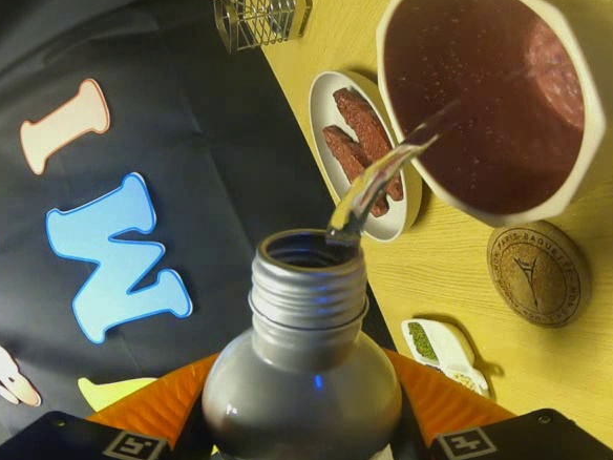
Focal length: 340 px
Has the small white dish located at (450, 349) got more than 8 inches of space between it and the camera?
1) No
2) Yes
2
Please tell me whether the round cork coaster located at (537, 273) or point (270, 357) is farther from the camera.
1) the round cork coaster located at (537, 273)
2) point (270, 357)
1
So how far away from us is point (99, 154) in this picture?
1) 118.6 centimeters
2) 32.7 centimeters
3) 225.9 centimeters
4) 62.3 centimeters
4
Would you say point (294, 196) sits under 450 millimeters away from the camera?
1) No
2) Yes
1
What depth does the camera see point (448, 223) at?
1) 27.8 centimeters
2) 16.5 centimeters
1
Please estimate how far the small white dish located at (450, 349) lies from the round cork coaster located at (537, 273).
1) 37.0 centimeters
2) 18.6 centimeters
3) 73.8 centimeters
2
